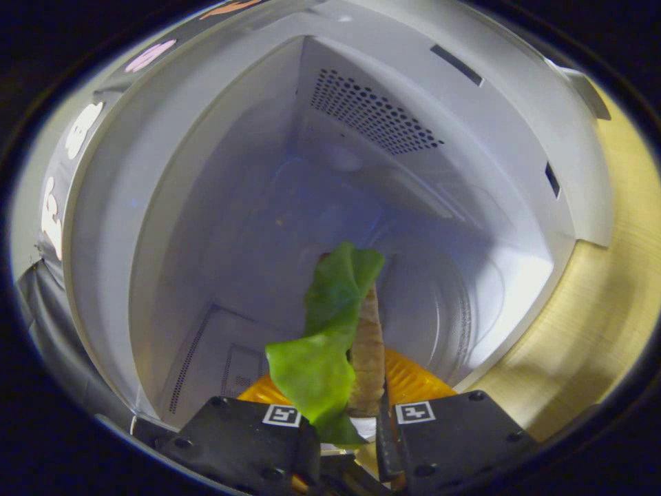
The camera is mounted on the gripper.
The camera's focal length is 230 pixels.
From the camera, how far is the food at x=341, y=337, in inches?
About 3.2in

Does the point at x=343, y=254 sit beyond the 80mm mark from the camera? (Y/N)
Y

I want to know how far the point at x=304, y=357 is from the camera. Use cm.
About 7.0cm

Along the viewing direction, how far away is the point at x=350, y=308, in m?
About 0.093m

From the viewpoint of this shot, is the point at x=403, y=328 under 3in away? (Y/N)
N

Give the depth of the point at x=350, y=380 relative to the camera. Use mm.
About 74mm

